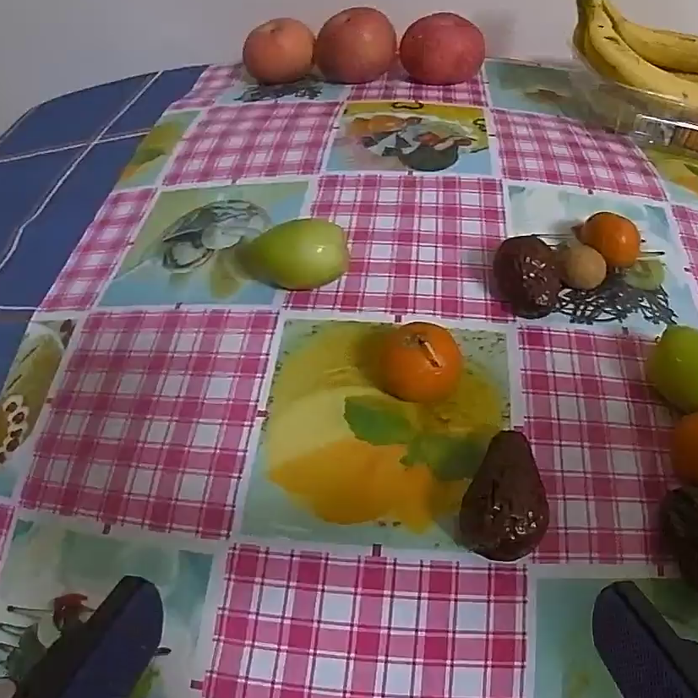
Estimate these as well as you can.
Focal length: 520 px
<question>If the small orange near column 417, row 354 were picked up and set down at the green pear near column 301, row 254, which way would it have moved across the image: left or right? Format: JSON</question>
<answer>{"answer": "left"}</answer>
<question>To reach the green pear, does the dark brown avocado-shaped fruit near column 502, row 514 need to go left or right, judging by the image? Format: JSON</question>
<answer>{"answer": "left"}</answer>
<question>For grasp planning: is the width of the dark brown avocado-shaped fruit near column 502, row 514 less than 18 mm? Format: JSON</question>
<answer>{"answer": false}</answer>
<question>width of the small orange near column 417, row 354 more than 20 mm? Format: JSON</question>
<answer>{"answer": true}</answer>
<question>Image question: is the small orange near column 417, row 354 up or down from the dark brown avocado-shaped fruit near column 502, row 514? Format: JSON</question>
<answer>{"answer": "up"}</answer>
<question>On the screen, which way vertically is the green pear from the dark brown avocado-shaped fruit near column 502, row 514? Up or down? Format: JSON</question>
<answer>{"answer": "up"}</answer>
